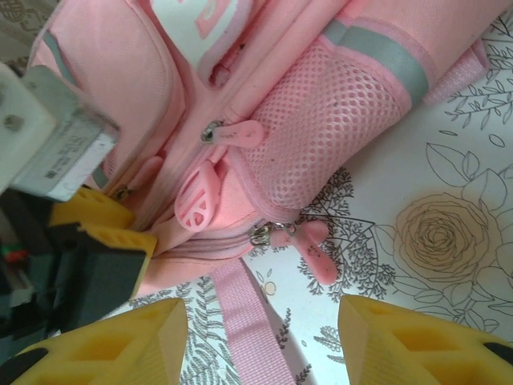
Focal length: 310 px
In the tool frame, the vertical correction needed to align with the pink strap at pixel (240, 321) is 3 inches down.
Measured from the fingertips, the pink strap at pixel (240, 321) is 4 inches away.
